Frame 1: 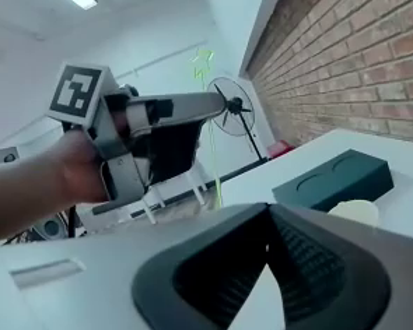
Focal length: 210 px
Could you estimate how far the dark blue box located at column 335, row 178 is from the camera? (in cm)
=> 40.3 cm.
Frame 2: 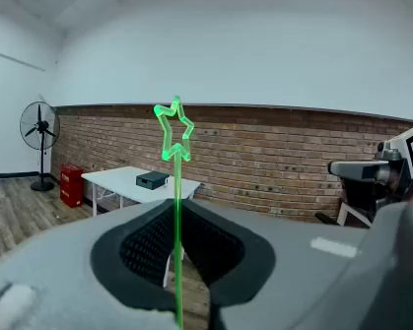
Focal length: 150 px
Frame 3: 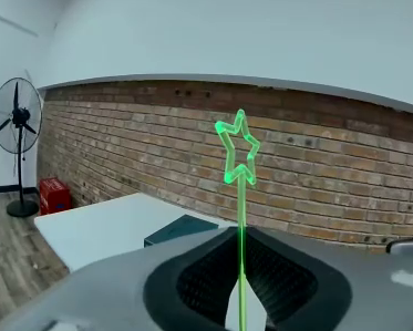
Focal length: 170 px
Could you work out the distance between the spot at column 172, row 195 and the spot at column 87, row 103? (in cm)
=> 115.3 cm.
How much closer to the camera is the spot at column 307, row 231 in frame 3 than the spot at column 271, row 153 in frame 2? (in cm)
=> 52.7 cm.
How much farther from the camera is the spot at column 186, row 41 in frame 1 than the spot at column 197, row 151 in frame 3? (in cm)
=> 199.5 cm.
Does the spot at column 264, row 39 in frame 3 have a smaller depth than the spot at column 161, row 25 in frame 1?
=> Yes.
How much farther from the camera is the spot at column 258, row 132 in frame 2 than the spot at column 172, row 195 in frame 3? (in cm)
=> 25.7 cm.
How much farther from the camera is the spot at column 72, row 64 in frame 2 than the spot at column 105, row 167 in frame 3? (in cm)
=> 24.7 cm.
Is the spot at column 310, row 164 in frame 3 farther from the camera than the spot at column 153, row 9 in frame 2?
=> No.
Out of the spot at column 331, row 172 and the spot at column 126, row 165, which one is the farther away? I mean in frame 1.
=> The spot at column 331, row 172.
